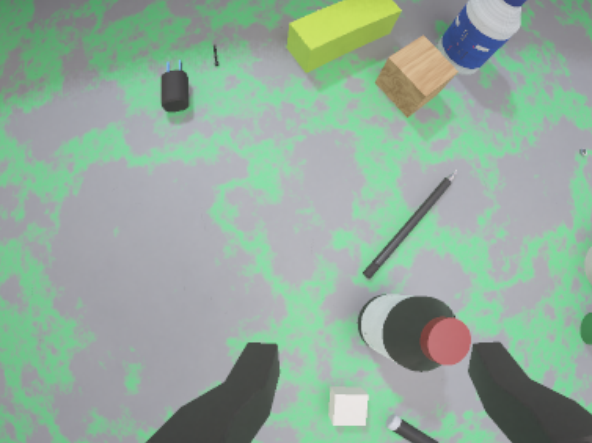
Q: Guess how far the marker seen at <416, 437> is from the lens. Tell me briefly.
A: Roughly 32.8 cm.
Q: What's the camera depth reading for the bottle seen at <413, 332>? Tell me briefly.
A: About 24.3 cm from the camera.
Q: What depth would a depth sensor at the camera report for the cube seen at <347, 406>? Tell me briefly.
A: Somewhere near 31.6 cm.
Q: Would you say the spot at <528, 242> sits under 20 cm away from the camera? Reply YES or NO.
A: NO.
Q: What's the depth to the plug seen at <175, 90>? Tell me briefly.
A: About 35.5 cm from the camera.
